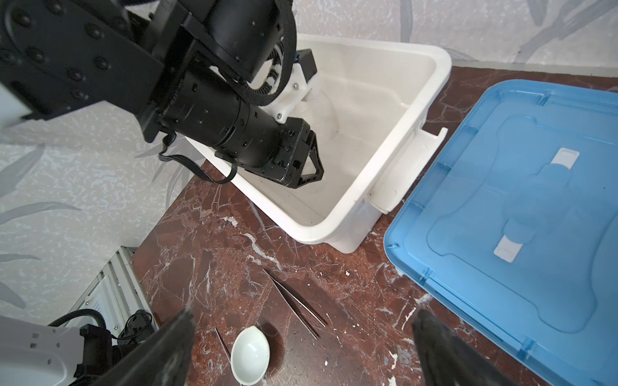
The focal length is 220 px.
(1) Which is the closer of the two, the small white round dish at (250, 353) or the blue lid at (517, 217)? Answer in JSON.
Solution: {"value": "blue lid"}
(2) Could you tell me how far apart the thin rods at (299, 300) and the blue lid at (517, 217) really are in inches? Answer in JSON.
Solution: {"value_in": 12.4}
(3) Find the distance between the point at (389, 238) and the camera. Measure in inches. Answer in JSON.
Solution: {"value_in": 12.8}
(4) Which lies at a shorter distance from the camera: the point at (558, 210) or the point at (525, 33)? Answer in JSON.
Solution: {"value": "point at (558, 210)"}
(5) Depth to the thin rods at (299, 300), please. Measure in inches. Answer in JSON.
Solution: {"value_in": 13.6}
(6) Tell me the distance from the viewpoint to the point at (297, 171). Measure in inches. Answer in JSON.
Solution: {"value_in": 9.3}
